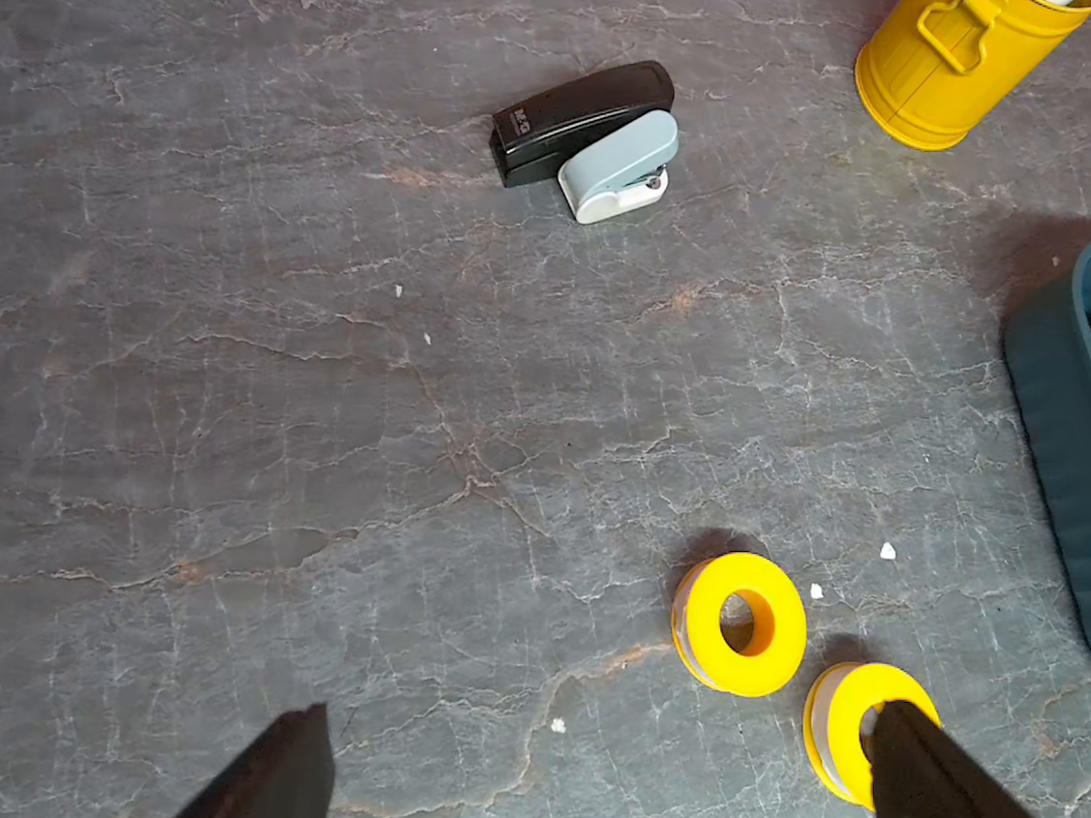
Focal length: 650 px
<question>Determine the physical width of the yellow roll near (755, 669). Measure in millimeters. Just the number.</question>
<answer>63</answer>
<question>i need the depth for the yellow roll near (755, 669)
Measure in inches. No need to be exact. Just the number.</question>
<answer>11</answer>
